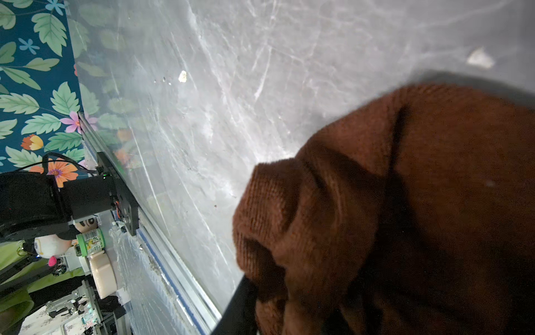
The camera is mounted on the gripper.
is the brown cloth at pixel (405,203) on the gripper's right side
Yes.
